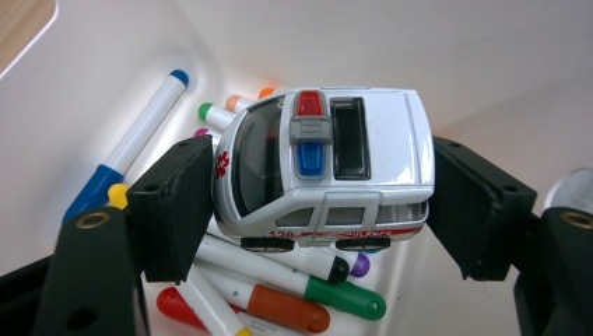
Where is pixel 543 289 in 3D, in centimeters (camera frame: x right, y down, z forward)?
(5.4, 2.7, 6.6)

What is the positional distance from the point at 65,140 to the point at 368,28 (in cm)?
18.2

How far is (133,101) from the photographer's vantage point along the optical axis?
213 mm

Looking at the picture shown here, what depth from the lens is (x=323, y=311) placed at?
0.172m

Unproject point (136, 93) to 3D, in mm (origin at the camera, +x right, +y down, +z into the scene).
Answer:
(-113, -53, 213)

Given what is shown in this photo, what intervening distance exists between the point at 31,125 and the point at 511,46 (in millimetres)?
233

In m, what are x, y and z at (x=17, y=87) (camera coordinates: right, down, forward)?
(-0.138, -0.040, 0.149)

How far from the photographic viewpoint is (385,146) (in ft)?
0.286

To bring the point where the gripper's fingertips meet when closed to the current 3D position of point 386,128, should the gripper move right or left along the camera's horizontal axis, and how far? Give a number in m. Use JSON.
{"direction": "right", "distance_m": 0.022}

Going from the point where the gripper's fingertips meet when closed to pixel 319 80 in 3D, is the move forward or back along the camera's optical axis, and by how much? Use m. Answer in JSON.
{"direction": "forward", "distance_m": 0.080}

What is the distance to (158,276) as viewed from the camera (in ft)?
0.256

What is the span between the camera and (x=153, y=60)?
0.683ft

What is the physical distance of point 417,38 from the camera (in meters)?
0.139

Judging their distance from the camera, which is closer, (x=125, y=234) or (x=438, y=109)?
(x=125, y=234)

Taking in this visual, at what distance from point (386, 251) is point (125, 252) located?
170 mm

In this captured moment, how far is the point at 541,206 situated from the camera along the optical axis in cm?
12.6

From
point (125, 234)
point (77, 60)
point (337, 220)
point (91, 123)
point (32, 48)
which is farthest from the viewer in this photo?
point (91, 123)

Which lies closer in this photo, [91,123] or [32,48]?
[32,48]

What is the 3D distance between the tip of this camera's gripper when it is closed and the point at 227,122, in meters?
0.117

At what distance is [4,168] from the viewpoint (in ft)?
0.500

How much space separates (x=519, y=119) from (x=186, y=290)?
191mm

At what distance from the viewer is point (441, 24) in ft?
0.423

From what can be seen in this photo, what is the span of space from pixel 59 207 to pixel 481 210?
0.220 metres

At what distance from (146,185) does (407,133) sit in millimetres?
73

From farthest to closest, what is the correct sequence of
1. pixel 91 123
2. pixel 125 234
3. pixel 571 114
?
pixel 91 123 > pixel 571 114 > pixel 125 234

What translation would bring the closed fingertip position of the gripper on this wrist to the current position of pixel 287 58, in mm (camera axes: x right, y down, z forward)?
(-10, -61, 73)

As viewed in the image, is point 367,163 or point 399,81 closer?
point 367,163
